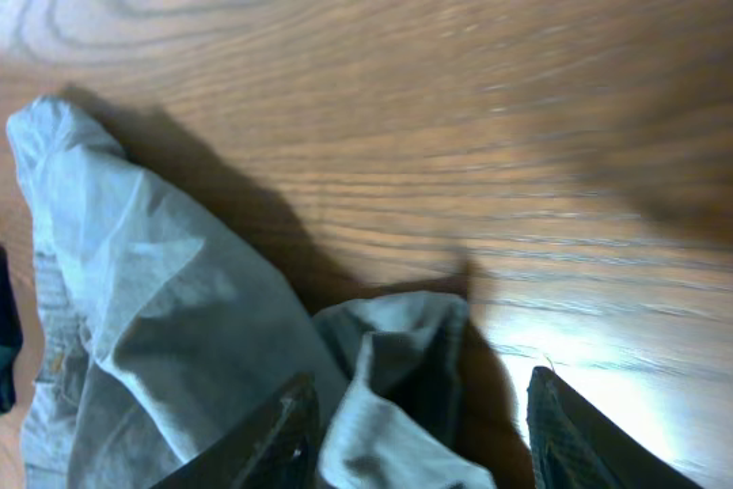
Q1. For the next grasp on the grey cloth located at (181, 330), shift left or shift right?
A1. left

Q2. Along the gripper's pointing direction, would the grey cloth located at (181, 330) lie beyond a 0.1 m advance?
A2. no

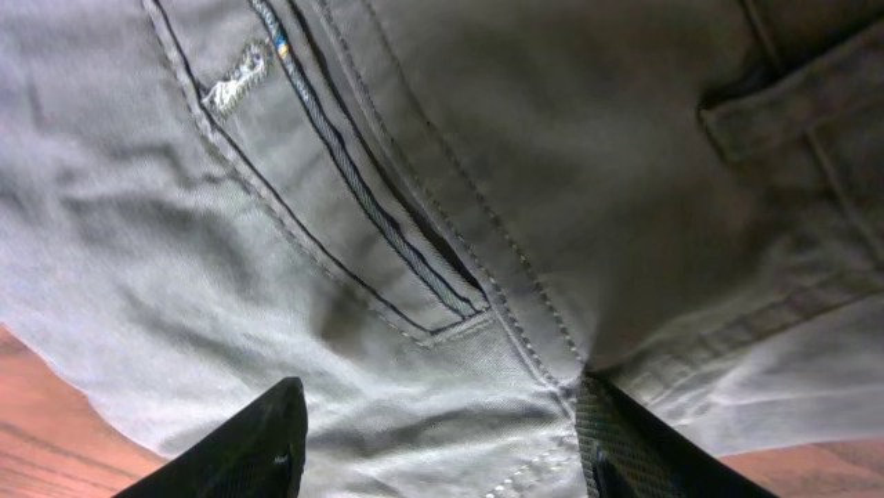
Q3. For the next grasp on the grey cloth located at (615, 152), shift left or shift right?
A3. right

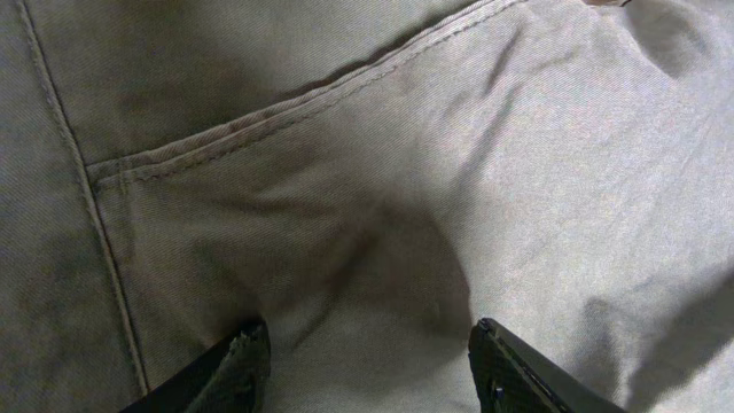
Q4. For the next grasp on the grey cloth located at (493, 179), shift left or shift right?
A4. right

